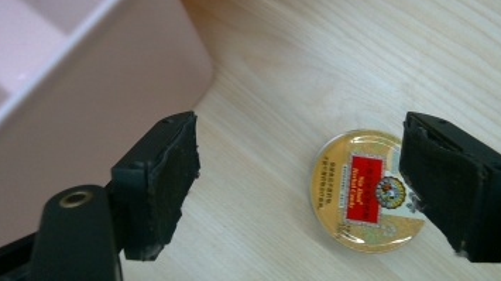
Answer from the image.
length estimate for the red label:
36 mm
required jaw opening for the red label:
15 mm
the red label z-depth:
176 mm
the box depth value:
88 mm
